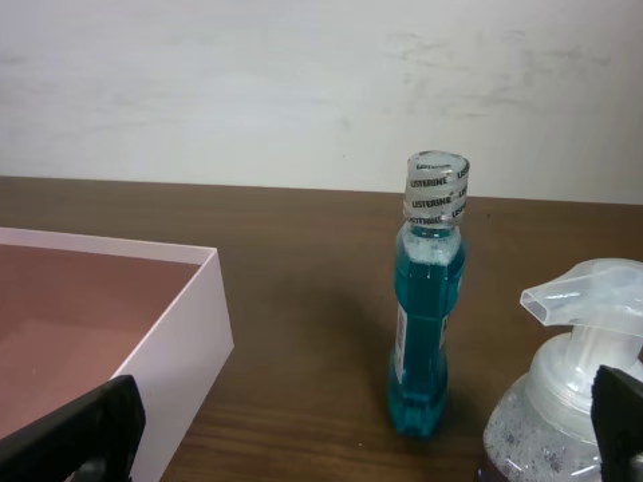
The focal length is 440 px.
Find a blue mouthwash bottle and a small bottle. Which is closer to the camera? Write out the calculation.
Blue mouthwash bottle: at (429, 243), depth: about 21.6 cm
Small bottle: at (616, 299), depth: about 13.8 cm
Comparison: 13.8 < 21.6
Closer to the camera: small bottle
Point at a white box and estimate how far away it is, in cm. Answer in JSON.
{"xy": [173, 362], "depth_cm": 25.6}
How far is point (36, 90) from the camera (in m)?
0.60
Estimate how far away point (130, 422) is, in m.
0.08
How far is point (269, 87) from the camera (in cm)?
56.6
